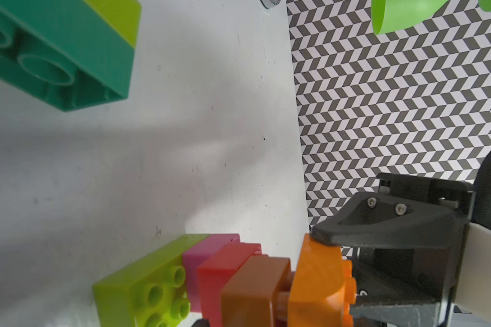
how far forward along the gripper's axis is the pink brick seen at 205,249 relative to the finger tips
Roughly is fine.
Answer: approx. 0.04 meters
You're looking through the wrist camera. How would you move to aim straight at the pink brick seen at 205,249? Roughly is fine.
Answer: left by 0.04 meters, up by 0.00 meters
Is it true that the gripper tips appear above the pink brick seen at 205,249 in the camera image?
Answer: no
